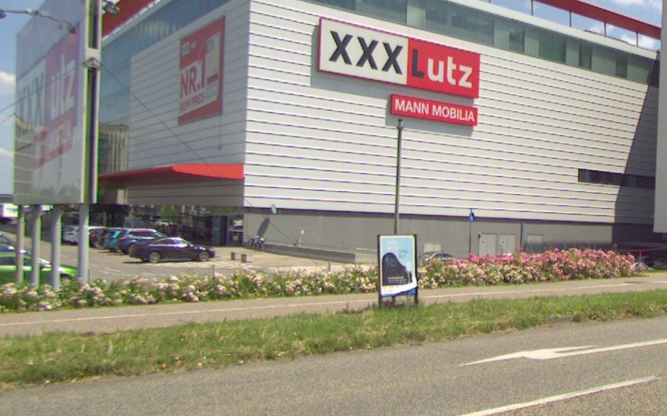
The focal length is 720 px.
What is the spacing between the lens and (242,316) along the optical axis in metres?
11.1

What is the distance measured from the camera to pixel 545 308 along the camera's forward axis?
1139cm

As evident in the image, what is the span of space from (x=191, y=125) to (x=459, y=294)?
6058cm

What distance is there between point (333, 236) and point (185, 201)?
16.3 metres

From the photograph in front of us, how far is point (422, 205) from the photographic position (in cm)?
6900

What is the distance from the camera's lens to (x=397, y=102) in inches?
2640

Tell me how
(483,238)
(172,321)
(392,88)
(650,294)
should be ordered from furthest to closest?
(483,238)
(392,88)
(650,294)
(172,321)

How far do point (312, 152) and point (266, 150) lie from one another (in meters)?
4.23

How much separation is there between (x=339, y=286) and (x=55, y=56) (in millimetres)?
7032

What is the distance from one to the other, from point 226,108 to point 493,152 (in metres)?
27.2

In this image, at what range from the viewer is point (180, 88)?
74018 millimetres

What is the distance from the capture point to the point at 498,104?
73.7 metres

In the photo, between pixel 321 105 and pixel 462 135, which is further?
pixel 462 135

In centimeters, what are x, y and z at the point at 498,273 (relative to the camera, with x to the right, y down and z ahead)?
(409, 158, 1752)

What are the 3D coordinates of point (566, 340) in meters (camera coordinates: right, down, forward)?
(3.14, 1.73, 9.36)

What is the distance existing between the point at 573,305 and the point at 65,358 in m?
7.75

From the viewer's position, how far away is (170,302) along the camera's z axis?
43.8 ft

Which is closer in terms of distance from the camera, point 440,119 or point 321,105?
point 321,105

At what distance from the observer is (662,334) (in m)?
9.83

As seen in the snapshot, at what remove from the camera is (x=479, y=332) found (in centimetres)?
1018

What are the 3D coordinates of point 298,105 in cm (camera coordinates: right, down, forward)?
(-273, -838, 6270)

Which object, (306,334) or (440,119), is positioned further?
(440,119)

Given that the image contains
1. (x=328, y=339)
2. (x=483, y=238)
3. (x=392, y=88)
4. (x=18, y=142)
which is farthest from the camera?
(x=483, y=238)
